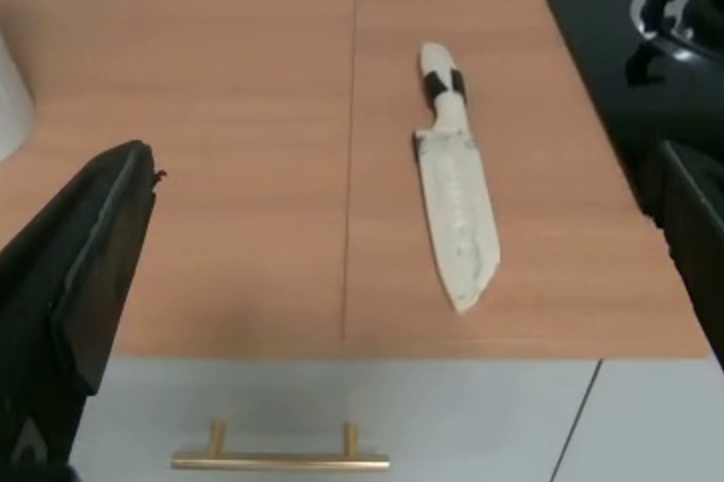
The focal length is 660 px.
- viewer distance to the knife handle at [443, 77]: 51.8 cm
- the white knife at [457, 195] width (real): 4.2 cm
